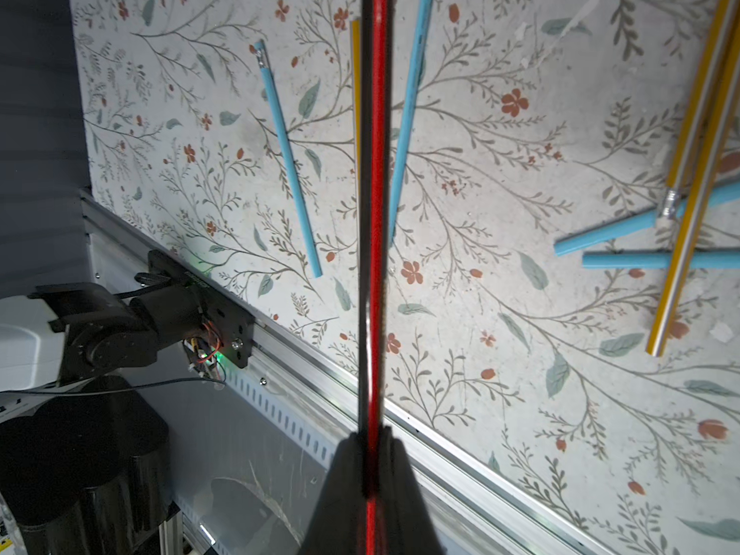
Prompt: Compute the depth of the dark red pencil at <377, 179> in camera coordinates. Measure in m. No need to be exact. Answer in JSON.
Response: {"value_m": 0.07}

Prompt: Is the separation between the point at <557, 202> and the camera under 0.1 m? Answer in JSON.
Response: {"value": false}

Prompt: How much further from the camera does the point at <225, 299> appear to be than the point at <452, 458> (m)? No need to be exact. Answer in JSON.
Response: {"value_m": 0.11}

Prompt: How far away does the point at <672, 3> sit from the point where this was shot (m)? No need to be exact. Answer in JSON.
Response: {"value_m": 0.15}

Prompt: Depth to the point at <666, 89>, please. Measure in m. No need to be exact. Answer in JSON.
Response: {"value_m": 0.16}

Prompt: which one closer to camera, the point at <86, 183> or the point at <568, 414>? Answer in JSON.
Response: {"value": "point at <568, 414>"}

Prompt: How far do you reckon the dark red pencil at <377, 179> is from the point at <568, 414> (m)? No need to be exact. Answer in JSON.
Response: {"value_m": 0.22}

